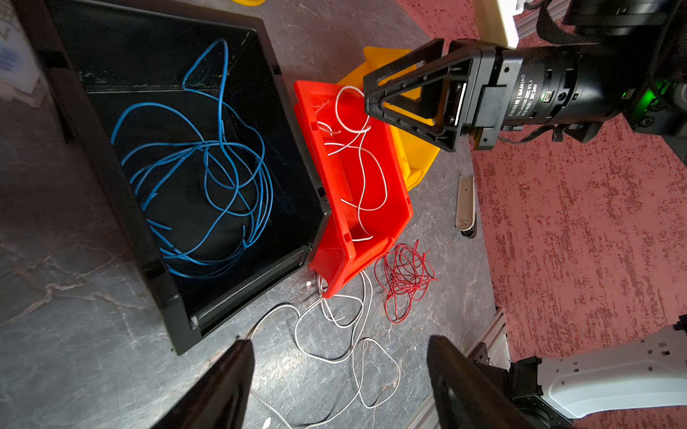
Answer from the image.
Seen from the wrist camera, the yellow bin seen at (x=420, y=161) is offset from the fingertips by 0.13 m right.
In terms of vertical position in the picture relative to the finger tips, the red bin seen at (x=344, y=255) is further up.
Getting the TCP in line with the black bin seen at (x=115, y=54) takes 0.13 m left and 0.10 m up.
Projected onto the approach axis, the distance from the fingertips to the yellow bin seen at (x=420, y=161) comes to 0.32 m.
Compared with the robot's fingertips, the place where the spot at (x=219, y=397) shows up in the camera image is lower.
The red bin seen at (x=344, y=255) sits 0.11 m from the gripper's fingertips.
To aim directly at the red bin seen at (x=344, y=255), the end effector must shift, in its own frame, down.
